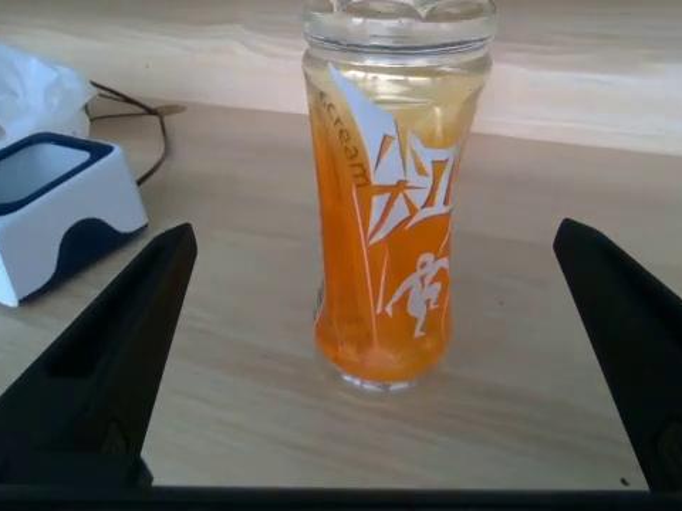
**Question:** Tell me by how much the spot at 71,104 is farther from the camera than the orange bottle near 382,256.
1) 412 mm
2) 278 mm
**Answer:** 2

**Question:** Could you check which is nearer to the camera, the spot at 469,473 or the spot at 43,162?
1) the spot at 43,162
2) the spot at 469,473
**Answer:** 2

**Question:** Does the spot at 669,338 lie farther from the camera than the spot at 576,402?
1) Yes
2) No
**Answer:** 2

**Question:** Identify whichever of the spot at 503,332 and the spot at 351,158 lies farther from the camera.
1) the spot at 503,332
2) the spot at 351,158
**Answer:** 1

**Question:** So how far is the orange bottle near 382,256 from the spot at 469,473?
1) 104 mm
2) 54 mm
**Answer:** 1

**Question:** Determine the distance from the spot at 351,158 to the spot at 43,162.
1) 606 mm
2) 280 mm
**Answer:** 2

